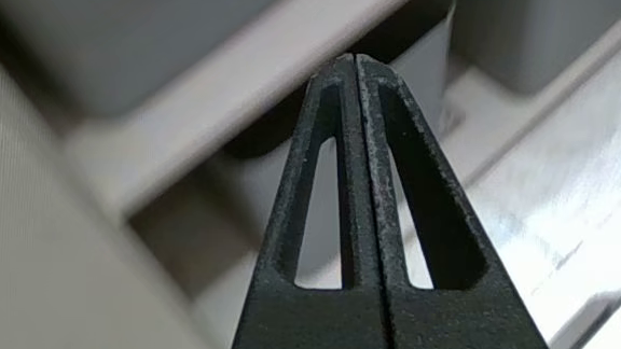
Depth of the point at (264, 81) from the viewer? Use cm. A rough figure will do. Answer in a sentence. From where the picture was taken, the point at (264, 81) is about 47 centimetres away.
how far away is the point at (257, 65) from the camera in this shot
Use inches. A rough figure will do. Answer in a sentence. The camera sees the point at (257, 65) at a depth of 19 inches.
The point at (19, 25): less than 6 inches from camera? no
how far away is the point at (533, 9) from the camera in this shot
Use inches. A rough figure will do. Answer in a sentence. The distance from the camera to the point at (533, 9) is 29 inches.
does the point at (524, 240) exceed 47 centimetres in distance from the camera yes
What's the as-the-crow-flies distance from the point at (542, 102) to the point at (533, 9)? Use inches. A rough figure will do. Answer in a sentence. The real-world distance between the point at (542, 102) and the point at (533, 9) is approximately 8 inches.
